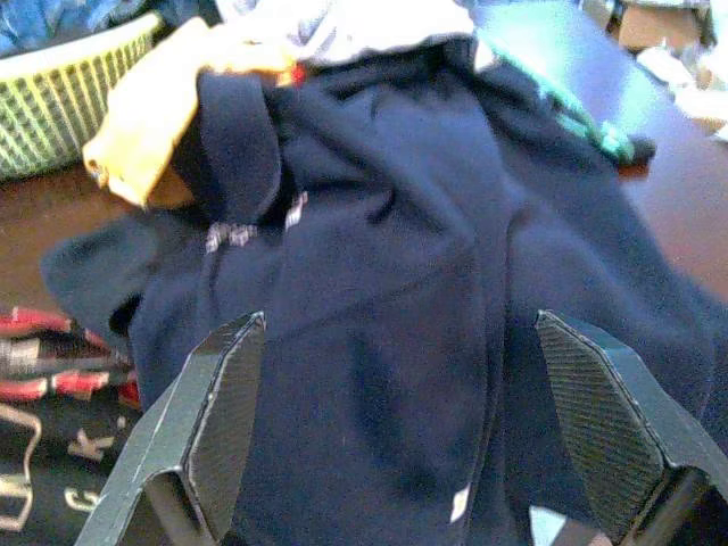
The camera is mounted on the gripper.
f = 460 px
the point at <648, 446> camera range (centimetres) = 7
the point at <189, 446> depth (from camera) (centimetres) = 7
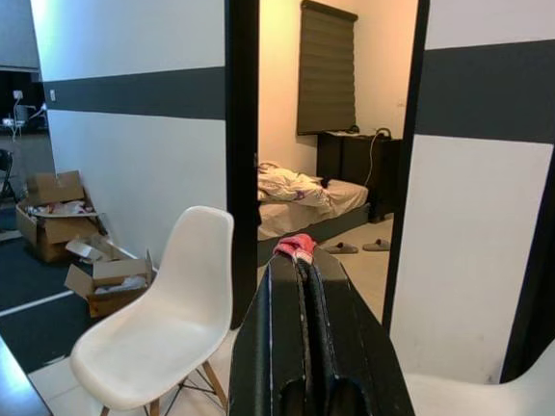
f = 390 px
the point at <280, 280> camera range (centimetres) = 8
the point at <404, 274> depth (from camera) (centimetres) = 114
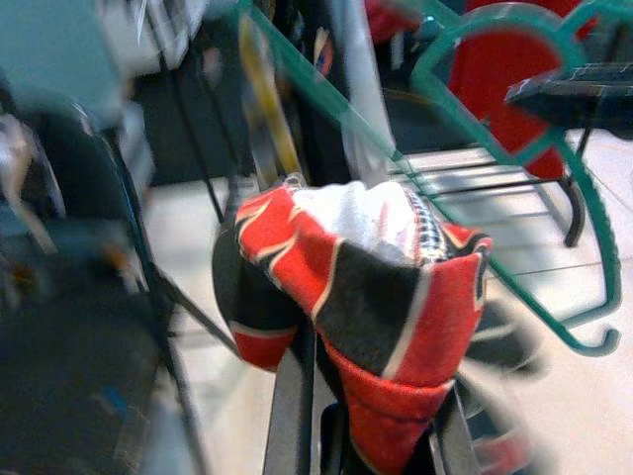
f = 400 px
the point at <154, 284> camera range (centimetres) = 75
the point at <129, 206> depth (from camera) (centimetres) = 70
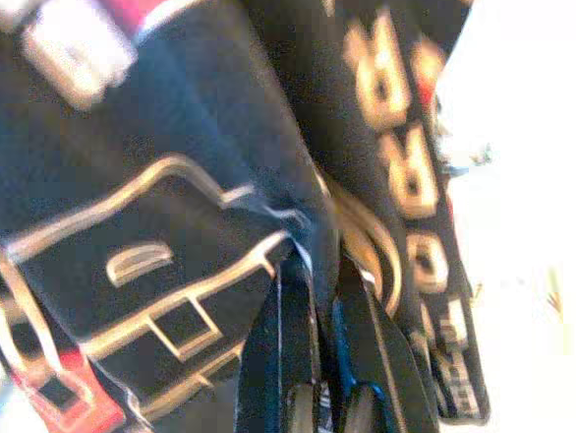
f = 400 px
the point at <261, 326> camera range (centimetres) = 8
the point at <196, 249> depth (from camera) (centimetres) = 11
